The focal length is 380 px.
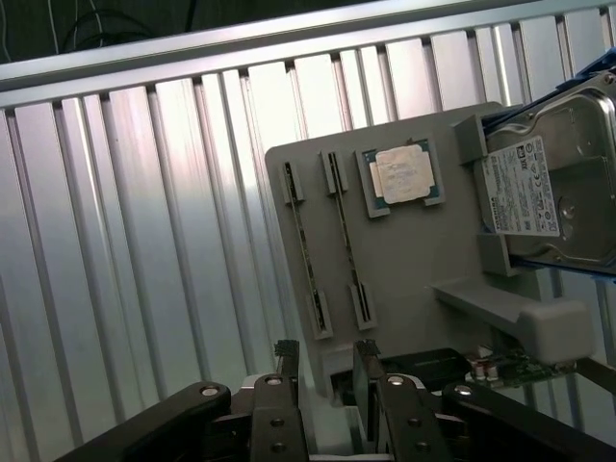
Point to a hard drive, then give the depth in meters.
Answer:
[558, 183], 0.216 meters

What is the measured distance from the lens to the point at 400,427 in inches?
3.27

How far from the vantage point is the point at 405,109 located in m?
0.323

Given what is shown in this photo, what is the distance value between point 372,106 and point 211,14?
3.439 feet

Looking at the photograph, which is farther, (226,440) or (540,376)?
(540,376)

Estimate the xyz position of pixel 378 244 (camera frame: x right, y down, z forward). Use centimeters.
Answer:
(6.0, 0.8, 31.7)

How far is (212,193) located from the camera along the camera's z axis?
321 mm

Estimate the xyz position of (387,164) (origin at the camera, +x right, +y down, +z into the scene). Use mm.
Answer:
(64, -57, 304)

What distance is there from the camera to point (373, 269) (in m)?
0.317

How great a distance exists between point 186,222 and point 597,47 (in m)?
0.388

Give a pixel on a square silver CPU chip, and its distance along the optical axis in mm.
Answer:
(401,175), 304 mm

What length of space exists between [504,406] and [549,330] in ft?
0.381

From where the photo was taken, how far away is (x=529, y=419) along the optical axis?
0.283 ft

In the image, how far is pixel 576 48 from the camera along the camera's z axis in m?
0.328

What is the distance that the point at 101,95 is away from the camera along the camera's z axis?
319 mm

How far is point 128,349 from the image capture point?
32.2cm

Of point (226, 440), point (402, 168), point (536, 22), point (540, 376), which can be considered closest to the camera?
point (226, 440)

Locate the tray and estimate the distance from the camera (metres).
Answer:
(414, 260), 0.319 metres

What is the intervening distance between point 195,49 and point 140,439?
1.036ft

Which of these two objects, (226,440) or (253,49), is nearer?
(226,440)
